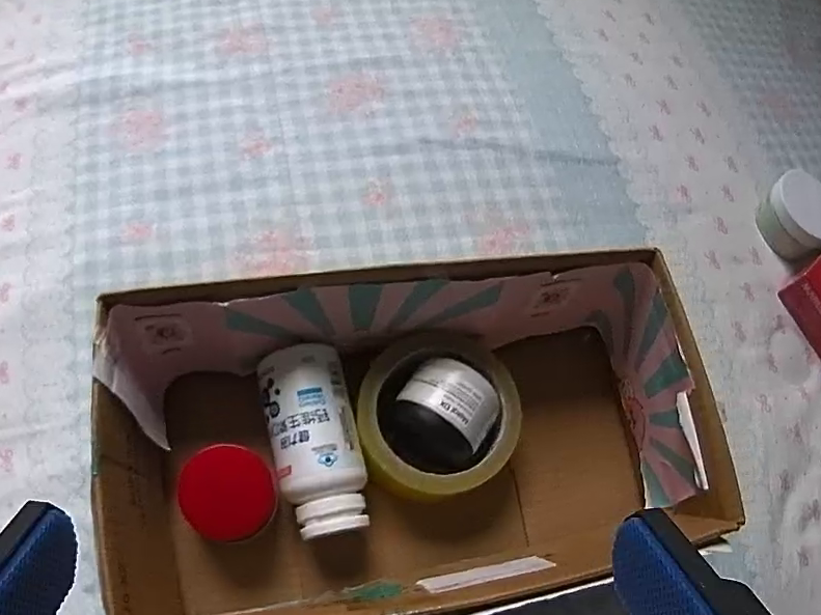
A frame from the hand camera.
Q: Suppose a caption reads 'the white lid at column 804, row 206 appears on the right side of the white jar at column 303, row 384'. Is the caption in error?
1) no 2) yes
A: 1) no
Q: On a slide of this picture viewed from its printed side, which way from the white lid is the white jar, left or right?
1) left 2) right
A: 1) left
Q: Suppose the image is a map with north at the bottom. Is the white lid north of the white jar?
1) yes 2) no
A: 2) no
